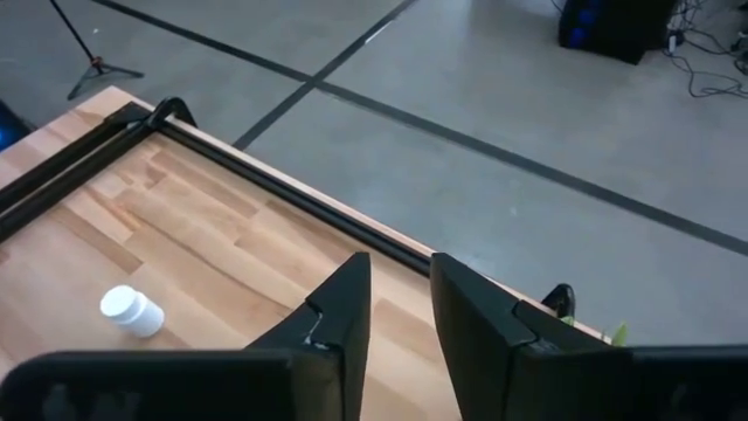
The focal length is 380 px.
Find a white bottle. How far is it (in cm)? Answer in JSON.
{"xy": [131, 310], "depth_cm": 41.6}
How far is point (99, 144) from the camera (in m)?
0.648
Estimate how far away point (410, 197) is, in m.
1.699
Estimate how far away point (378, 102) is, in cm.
209.3
